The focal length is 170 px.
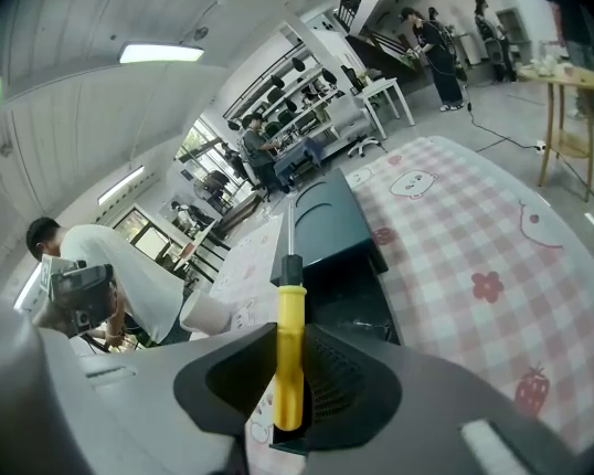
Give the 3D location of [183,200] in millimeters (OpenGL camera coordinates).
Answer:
(-3585, 1214, -4684)

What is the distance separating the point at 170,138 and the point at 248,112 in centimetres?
199.1

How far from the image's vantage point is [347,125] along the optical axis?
2252 millimetres

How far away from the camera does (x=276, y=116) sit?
8.787ft

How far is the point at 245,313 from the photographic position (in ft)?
1.08

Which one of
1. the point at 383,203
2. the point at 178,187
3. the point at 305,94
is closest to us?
the point at 383,203

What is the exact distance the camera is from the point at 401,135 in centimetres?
196.3

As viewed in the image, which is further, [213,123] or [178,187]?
[213,123]

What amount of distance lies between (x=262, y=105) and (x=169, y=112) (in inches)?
71.17

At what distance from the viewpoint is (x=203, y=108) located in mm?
3058

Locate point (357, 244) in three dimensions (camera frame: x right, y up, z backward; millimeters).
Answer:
(66, -8, -178)

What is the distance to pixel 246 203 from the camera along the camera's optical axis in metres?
4.28

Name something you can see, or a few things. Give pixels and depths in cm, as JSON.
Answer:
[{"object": "yellow-handled screwdriver", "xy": [289, 352], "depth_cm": 9.4}, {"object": "container", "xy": [354, 285], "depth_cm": 20.7}]

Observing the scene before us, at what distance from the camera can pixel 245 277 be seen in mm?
433

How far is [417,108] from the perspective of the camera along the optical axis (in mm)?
2142

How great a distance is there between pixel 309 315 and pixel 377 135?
3.08m

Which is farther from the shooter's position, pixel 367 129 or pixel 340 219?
pixel 367 129

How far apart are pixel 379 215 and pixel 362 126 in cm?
244.0
